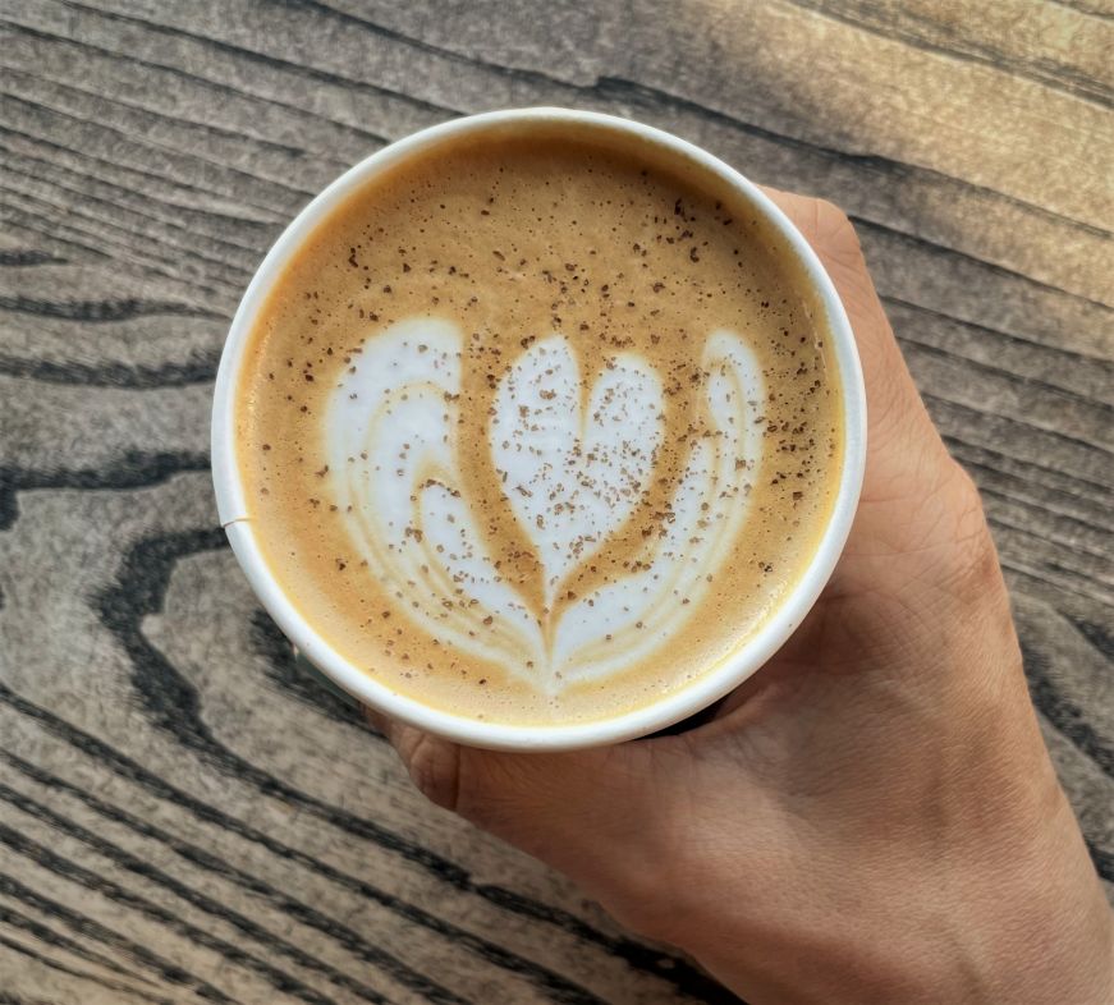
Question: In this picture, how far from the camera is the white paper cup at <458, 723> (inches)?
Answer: approx. 9.0 inches

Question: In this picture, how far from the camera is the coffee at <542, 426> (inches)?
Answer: approx. 9.3 inches

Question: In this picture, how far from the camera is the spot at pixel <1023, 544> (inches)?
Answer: approx. 11.6 inches

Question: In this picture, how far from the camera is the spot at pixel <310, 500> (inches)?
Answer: approx. 9.3 inches

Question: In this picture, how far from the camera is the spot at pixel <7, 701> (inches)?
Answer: approx. 11.5 inches

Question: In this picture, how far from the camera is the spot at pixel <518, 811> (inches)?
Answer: approx. 10.2 inches

